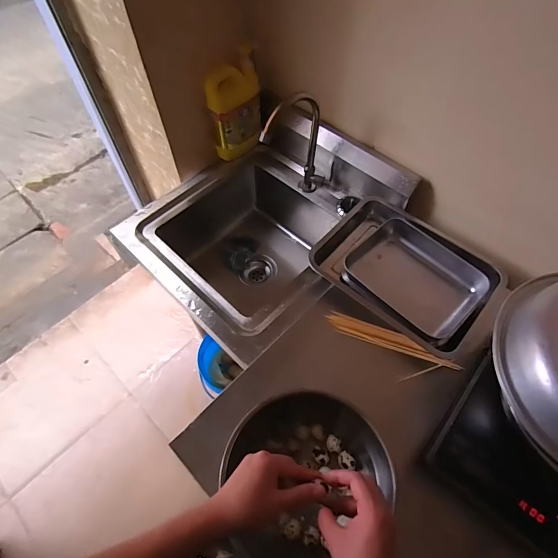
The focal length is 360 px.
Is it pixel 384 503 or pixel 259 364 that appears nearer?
pixel 384 503

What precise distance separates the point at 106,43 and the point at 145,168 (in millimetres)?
411

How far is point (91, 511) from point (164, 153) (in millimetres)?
1336

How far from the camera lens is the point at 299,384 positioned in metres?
0.74

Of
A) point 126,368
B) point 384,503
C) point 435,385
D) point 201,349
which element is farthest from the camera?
point 126,368

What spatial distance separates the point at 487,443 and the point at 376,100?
2.466ft

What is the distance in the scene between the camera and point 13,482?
140.5 centimetres

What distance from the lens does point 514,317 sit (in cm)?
52.9

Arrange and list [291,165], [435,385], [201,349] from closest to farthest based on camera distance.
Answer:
[435,385]
[291,165]
[201,349]

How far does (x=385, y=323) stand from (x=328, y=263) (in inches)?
7.29

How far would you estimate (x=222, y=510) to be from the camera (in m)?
0.41

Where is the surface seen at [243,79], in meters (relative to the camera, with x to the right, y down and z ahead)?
(-0.085, -0.481, 0.882)

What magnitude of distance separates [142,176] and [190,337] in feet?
2.41

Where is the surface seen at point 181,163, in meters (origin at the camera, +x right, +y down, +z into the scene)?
(-0.264, -0.312, 0.986)

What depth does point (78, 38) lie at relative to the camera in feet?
2.90

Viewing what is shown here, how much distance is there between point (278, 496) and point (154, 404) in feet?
4.03

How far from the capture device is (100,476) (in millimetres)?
1392

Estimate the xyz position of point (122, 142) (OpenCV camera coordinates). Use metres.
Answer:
(-0.496, -0.433, 1.158)

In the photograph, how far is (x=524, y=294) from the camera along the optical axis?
551 millimetres

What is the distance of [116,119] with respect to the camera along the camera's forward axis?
3.520 feet

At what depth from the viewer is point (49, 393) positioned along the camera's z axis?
1.53 meters

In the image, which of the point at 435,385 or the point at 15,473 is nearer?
the point at 435,385
